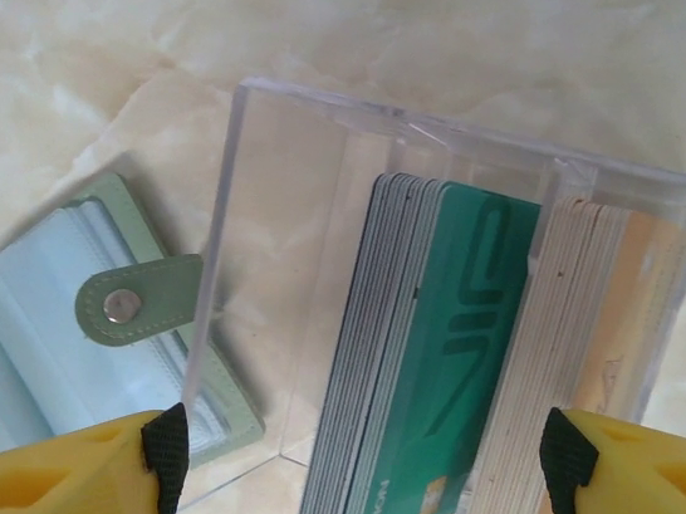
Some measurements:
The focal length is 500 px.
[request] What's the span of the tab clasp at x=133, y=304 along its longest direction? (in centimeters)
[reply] Approx. 3.9 centimeters
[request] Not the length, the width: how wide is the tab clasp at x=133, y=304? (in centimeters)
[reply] Approx. 2.2 centimeters
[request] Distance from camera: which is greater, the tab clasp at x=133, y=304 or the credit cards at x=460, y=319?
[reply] The tab clasp
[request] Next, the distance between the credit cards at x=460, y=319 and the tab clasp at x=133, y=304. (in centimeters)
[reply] Approx. 9.8 centimeters
